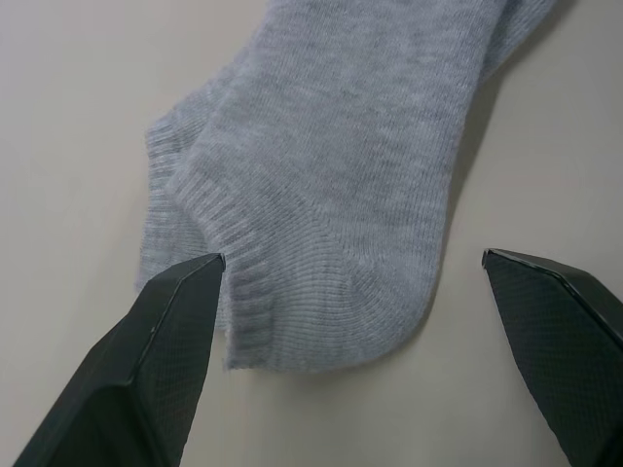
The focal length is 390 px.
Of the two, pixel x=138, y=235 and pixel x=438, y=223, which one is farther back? pixel x=138, y=235
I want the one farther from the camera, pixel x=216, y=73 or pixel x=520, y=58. pixel x=216, y=73
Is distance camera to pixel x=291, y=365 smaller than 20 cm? yes
